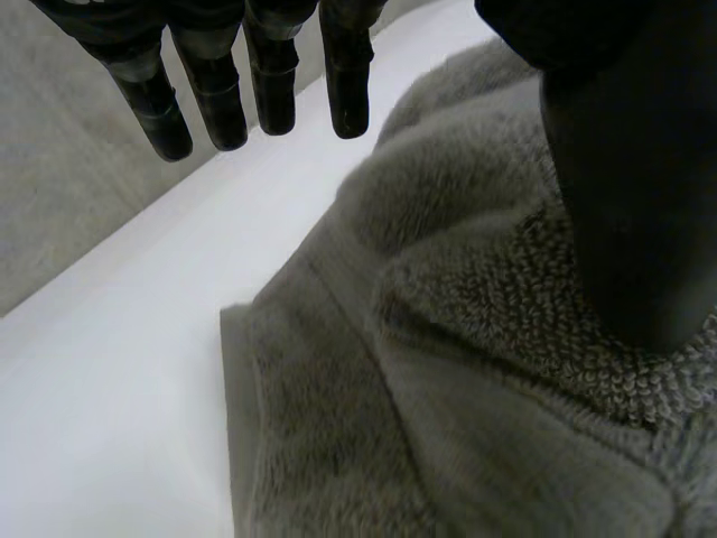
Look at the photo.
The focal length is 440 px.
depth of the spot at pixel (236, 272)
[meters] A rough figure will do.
0.33 metres.
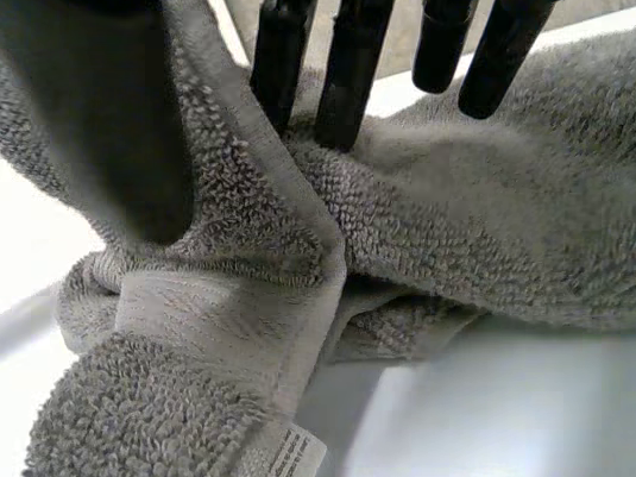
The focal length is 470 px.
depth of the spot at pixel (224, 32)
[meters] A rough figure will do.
0.82 metres.
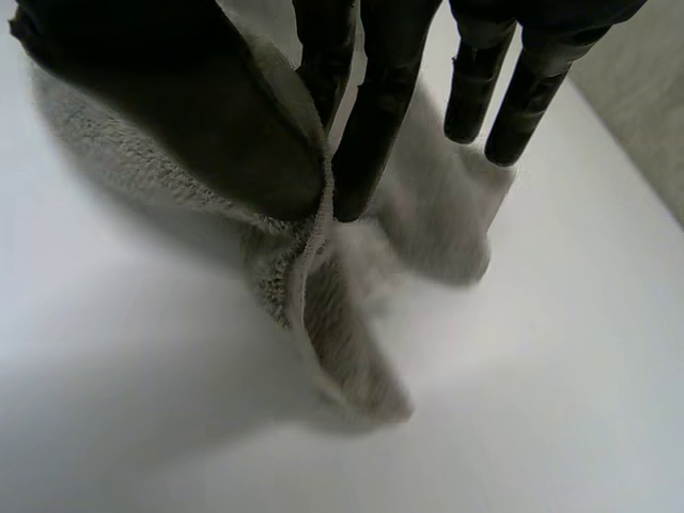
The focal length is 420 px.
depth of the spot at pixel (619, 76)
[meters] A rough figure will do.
0.61 metres.
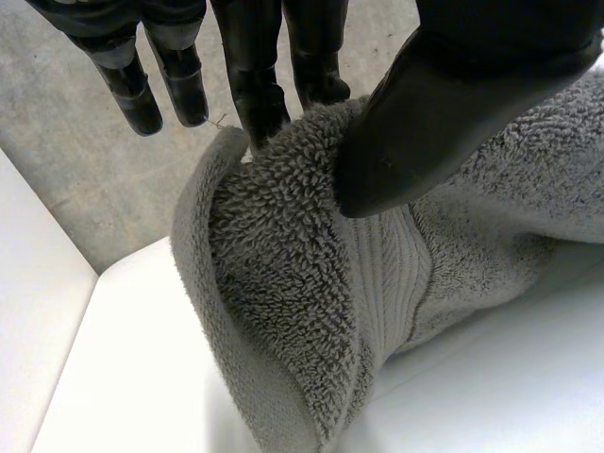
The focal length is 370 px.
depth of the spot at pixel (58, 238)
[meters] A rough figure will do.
0.60 metres.
